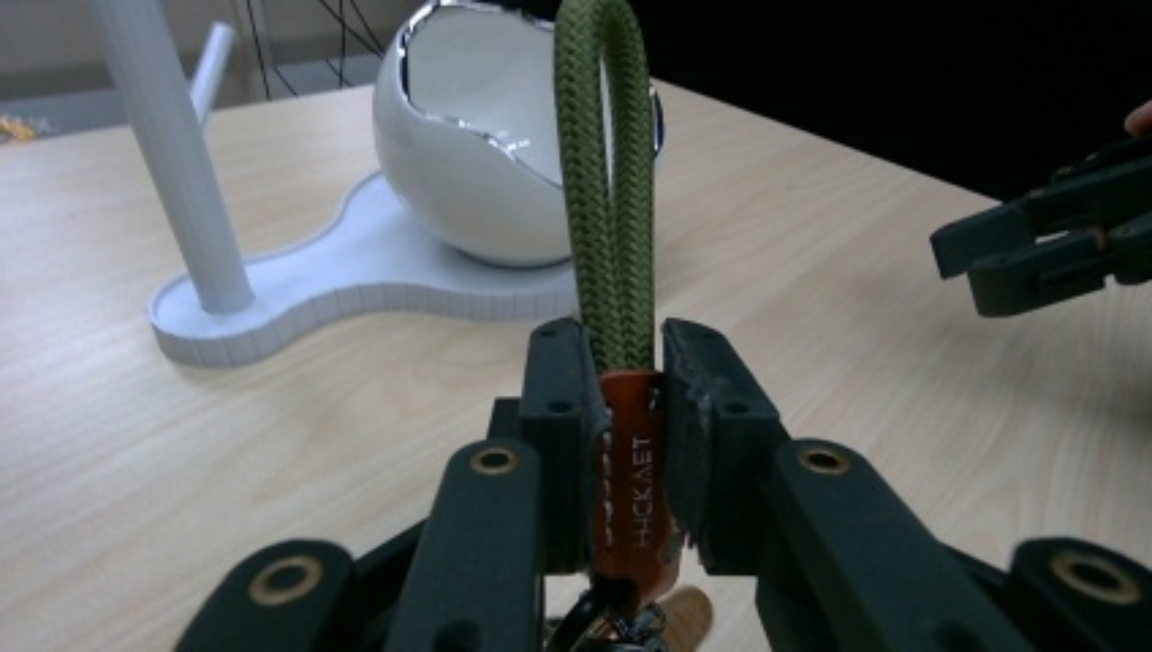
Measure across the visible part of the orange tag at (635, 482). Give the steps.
Real size ≈ 3.7 cm
Endpoints: (635, 370), (635, 609)
Apparent size = 609 - 370 = 239 px
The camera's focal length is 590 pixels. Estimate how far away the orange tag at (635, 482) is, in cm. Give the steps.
Depth = focal length × real size / apparent size = 590 × 3.7 / 239 = 9.1 cm
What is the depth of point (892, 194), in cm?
46.6
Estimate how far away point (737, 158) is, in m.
0.488
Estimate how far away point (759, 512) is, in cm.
7.6
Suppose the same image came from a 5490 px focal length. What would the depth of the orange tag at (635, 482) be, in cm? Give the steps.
Depth = focal length × real size / apparent size = 5490 × 3.7 / 239 = 85.0 cm
